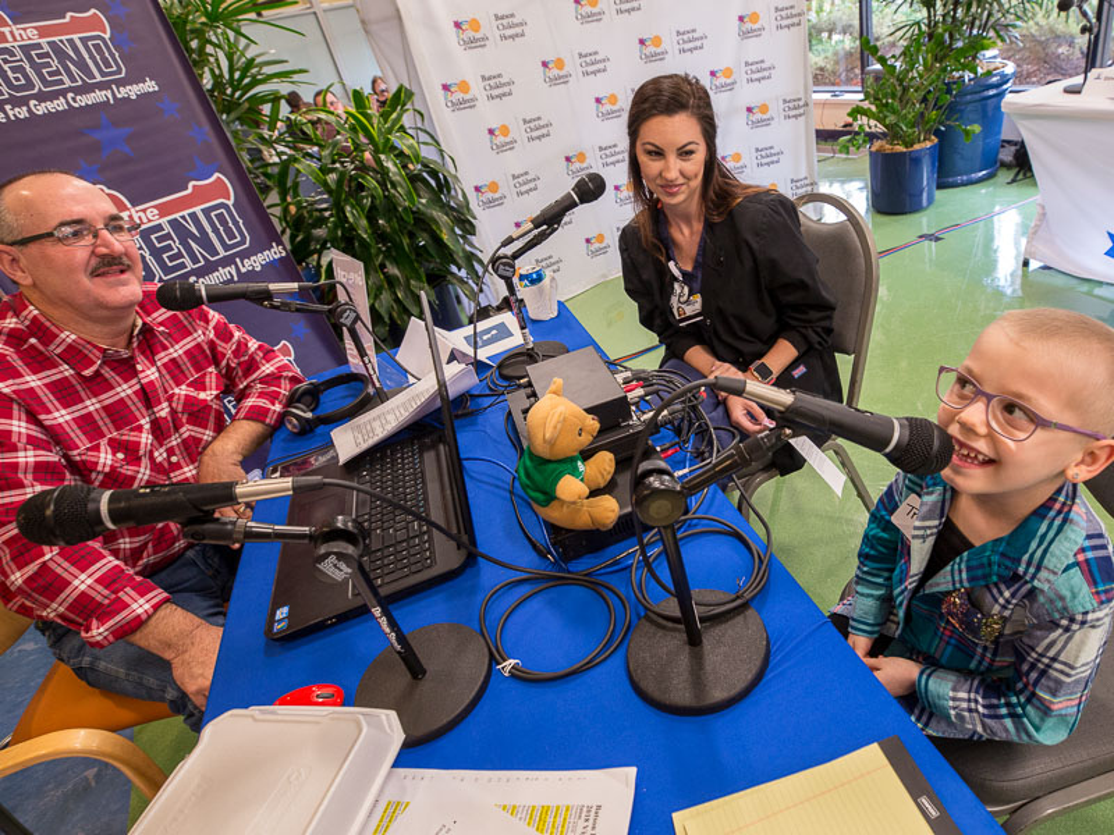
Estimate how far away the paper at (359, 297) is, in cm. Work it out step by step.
Opposite edges: (346, 254), (364, 371)
Physical size across the view ~ 27.6 cm
Apparent size = sqrt((364 - 346)**2 + (371 - 254)**2) = 118 px
Focal length ~ 580 px
Depth = focal length * physical size / apparent size = 580 * 27.6 / 118 = 135.7 cm
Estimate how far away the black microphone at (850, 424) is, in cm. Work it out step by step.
Opposite edges: (712, 386), (950, 437)
Physical size across the view ~ 22.5 cm
Apparent size = sqrt((950 - 712)**2 + (437 - 386)**2) = 243 px
Depth = focal length * physical size / apparent size = 580 * 22.5 / 243 = 53.7 cm
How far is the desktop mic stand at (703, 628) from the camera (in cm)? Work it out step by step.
Opposite edges: (666, 465), (657, 709)
Physical size across the view ~ 30.7 cm
Apparent size = sqrt((666 - 657)**2 + (709 - 465)**2) = 244 px
Depth = focal length * physical size / apparent size = 580 * 30.7 / 244 = 73.0 cm
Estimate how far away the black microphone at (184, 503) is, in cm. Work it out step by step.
Opposite edges: (25, 538), (320, 478)
Physical size across the view ~ 31.5 cm
Apparent size = sqrt((320 - 25)**2 + (538 - 478)**2) = 301 px
Depth = focal length * physical size / apparent size = 580 * 31.5 / 301 = 60.7 cm
